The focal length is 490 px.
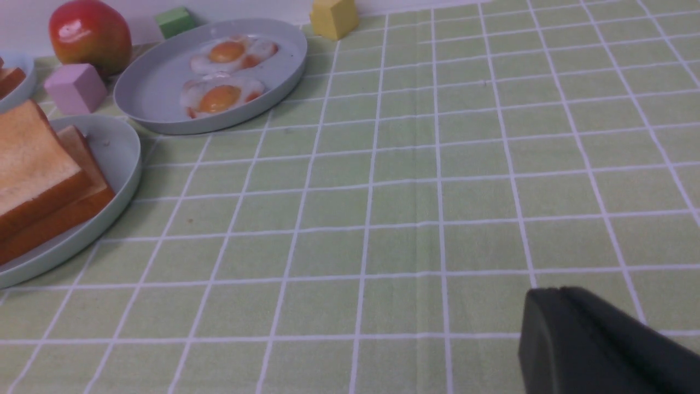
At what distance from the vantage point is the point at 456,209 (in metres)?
0.319

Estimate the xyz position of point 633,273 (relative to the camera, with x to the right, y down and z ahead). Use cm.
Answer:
(14.6, 3.6, 26.7)

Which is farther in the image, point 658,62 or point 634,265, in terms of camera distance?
point 658,62

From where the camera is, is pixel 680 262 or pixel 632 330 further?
pixel 680 262

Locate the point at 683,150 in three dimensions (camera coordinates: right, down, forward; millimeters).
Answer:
(210, -36, 324)

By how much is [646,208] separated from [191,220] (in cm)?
29.5

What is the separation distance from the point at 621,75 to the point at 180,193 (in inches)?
13.90

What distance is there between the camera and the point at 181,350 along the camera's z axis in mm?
278

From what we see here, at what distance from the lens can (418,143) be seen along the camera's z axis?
0.373 m

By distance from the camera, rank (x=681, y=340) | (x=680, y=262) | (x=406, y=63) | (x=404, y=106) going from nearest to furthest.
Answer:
(x=681, y=340) → (x=680, y=262) → (x=404, y=106) → (x=406, y=63)

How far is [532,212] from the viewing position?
1.010 feet

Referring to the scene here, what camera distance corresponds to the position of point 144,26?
57.6 centimetres

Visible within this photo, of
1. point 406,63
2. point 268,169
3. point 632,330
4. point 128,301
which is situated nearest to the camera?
point 632,330

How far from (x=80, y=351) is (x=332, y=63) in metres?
0.321

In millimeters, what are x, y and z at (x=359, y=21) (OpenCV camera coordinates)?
(-1, -195, 524)

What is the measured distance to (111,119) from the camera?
1.408 ft

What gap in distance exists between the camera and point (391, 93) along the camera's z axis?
0.426 meters

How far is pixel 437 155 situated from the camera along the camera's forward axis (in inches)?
14.18

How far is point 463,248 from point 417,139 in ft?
0.364

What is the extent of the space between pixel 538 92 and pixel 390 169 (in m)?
0.140

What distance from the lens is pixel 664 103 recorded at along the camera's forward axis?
360 millimetres

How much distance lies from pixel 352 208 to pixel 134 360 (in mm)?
158

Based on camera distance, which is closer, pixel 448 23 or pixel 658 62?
pixel 658 62
